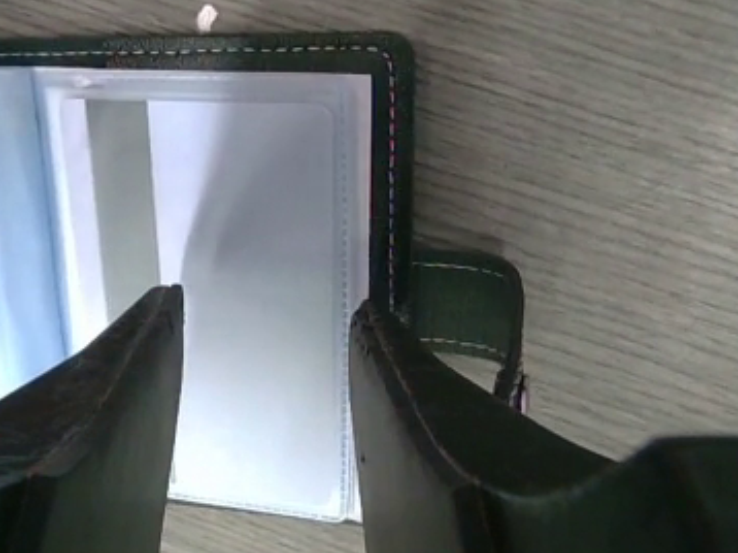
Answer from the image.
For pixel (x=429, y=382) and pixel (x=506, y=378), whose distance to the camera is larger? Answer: Pixel (x=506, y=378).
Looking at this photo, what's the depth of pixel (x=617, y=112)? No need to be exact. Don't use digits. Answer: One hundred forty-two millimetres.
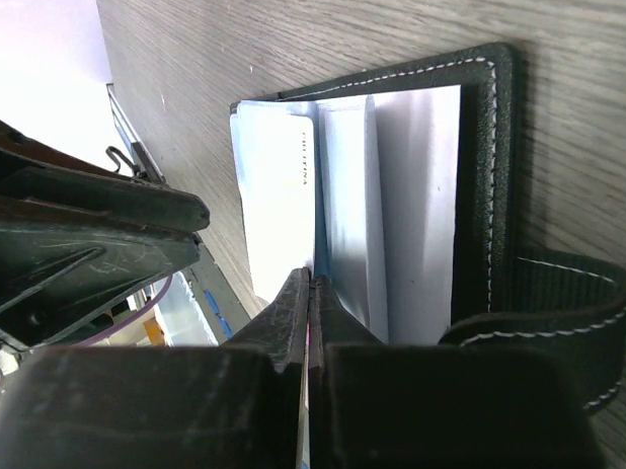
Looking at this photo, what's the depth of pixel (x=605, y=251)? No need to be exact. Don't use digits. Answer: Seventy millimetres.
